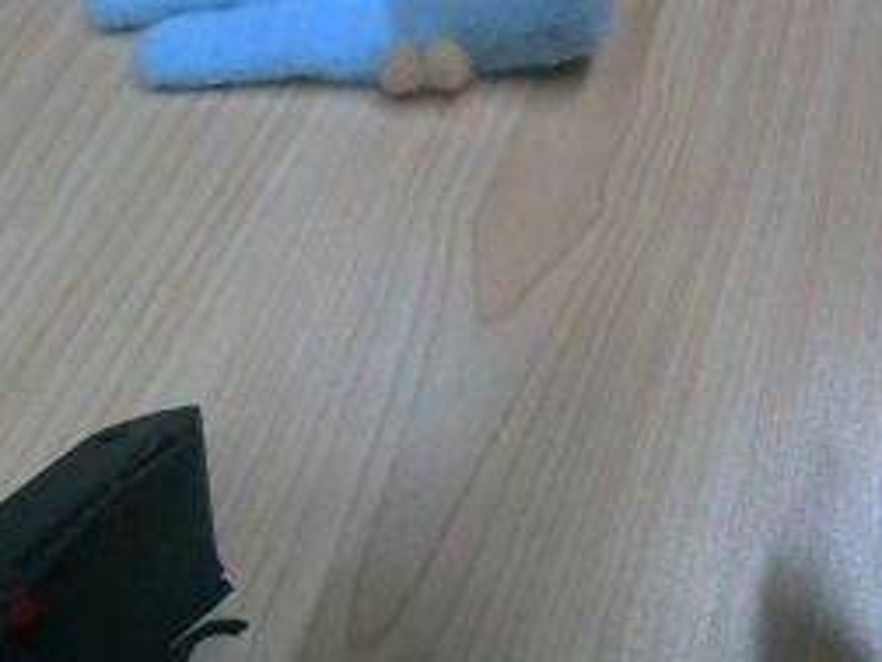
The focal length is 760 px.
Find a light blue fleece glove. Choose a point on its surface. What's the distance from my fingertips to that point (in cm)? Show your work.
Where the fingertips would meet: pixel (547, 471), depth ≈ 11.4 cm
Light blue fleece glove: pixel (404, 43), depth ≈ 15.7 cm
Ahead = object depth - fingertip depth = 15.7 - 11.4 = 4.3 cm
Right of the fingertips ≈ -2.6 cm
Down from the fingertips ≈ -8.6 cm
Total distance = √(ahead² + right² + down²) = √(4.3² + (-2.6)² + (-8.6)²) = 10.0 cm
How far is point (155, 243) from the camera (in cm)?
14.9
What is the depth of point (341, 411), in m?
0.128
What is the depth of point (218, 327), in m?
0.138
